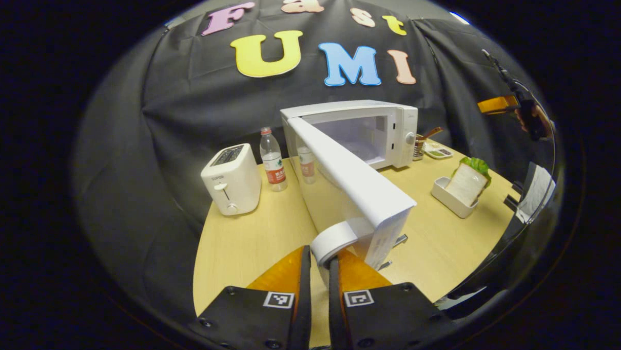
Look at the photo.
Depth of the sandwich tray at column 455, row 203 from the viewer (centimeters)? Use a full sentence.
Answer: The sandwich tray at column 455, row 203 appears at a camera distance of 31.6 cm.
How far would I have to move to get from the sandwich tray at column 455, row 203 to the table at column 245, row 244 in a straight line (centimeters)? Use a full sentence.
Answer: The actual distance between the sandwich tray at column 455, row 203 and the table at column 245, row 244 is close to 57.5 cm.
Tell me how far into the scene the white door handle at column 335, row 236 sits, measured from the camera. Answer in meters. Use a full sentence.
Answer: The range from the camera to the white door handle at column 335, row 236 is 0.124 m.
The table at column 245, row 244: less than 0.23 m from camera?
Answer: No
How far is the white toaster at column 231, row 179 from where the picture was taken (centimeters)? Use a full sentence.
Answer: Relative to the camera, the white toaster at column 231, row 179 sits at a depth of 38.5 cm.
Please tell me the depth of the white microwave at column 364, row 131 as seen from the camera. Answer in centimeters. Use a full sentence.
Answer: The distance between the lens and the white microwave at column 364, row 131 is 63.9 cm.
